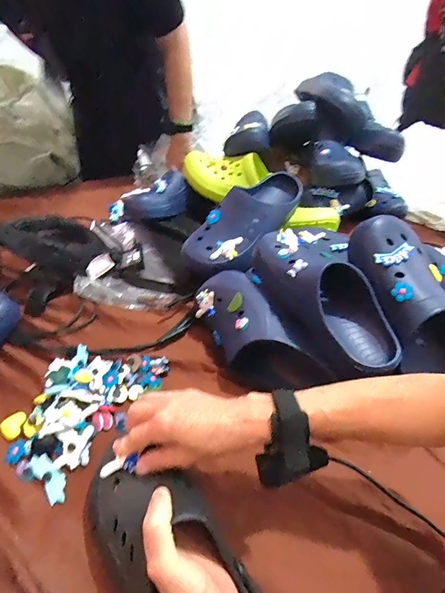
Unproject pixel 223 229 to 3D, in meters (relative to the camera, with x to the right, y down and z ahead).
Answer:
(0.001, -0.119, 0.610)

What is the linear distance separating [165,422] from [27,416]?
24.2cm

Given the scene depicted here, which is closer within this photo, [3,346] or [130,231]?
[3,346]

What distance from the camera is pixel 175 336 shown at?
57.2 cm

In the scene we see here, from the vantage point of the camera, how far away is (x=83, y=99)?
1.009 m

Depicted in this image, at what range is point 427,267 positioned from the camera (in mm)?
492

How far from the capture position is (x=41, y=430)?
0.421m

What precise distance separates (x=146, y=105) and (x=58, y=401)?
0.872 meters

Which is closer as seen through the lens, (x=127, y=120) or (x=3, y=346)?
(x=3, y=346)

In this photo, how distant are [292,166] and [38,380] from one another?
2.424 ft

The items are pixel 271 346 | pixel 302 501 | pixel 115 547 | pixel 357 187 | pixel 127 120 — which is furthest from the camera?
pixel 127 120

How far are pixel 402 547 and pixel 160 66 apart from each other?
1.057 meters

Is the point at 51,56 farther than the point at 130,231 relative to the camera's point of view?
Yes

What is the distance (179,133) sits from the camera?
99.2cm

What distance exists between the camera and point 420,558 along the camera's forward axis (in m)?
0.365

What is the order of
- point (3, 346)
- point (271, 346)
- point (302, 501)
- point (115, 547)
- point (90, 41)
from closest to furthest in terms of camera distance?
point (115, 547)
point (302, 501)
point (271, 346)
point (3, 346)
point (90, 41)

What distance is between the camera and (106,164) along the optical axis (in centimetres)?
115.4

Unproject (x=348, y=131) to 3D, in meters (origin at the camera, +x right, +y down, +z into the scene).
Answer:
(0.295, -0.385, 0.798)

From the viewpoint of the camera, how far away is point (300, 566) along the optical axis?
35.7 centimetres

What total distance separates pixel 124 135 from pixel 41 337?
77.1 cm

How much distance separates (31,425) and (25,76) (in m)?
1.233

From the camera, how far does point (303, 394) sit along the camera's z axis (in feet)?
1.138

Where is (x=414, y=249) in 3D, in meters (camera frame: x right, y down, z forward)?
(0.270, -0.067, 0.481)
